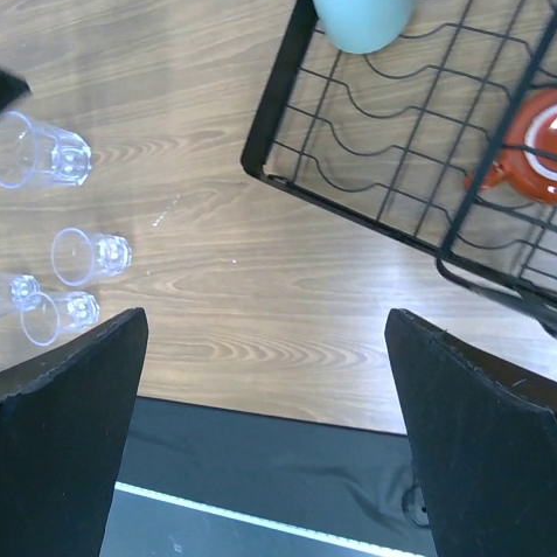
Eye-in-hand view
[request] Tell me the sideways offset of the mug at (361, 25) relative to the end effector.
[reply] Right: 78mm.
[request] How far should the end effector advance along its axis to be level with the mug at (361, 25)?
[reply] Around 304mm.
